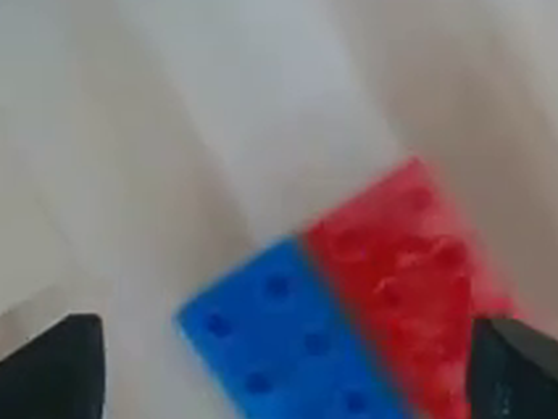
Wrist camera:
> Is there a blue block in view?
yep
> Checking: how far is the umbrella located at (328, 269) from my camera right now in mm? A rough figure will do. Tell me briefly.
I can't spot any umbrella.
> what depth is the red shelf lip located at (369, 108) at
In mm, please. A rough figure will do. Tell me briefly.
I can't find the red shelf lip in this picture.
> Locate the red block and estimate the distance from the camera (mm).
(409, 285), 198 millimeters
